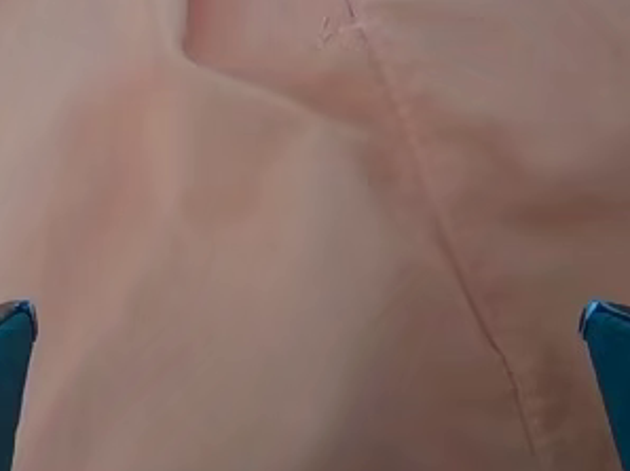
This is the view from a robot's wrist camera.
- Checking: how far is the fabric at (256, 159) from my camera right now? I need it in cm.
- 13.5 centimetres
- In three-dimensional space, how far apart are pixel (311, 406) and the fabric at (256, 159)? I need it in cm.
- 4.1 centimetres
- What distance separates pixel (351, 184) from the camera? I need it in cm.
- 12.9 centimetres
- the depth at pixel (311, 406)? I need it in cm.
- 11.8 centimetres
